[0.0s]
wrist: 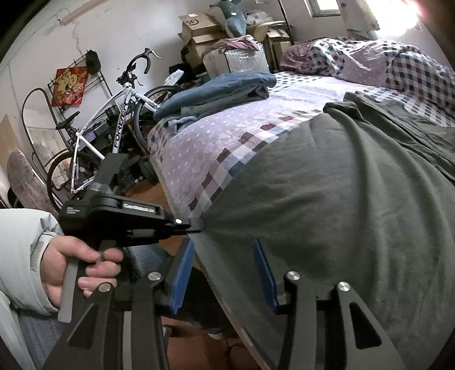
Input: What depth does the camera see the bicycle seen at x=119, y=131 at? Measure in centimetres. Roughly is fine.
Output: 111 cm
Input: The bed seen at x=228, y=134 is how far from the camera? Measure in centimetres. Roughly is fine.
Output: 31 cm
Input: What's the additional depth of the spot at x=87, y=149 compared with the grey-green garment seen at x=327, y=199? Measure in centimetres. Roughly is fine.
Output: 101 cm
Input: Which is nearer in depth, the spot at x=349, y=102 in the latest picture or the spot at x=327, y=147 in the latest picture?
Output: The spot at x=327, y=147 in the latest picture
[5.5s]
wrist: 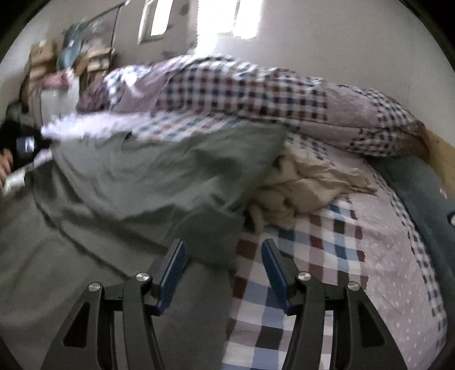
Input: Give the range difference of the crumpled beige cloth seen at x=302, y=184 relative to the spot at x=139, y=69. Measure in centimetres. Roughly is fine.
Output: -49 cm
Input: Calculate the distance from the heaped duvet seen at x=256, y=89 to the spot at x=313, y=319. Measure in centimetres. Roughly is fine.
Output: 66 cm
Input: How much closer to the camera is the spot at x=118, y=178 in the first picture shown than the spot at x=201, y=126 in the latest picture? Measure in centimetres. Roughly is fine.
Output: 31 cm
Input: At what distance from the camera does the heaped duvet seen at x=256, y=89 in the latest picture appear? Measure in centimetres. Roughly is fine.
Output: 53 cm
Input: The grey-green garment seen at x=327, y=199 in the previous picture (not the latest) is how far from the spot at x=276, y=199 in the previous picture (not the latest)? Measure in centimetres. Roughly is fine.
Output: 5 cm
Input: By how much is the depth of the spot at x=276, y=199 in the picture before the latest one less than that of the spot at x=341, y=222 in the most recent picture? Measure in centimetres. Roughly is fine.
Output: 7 cm
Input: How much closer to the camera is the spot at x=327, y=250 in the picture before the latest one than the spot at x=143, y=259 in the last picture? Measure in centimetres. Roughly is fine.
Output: 3 cm
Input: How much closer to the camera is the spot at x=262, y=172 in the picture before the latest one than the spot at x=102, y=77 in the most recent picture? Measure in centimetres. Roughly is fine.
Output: 47 cm
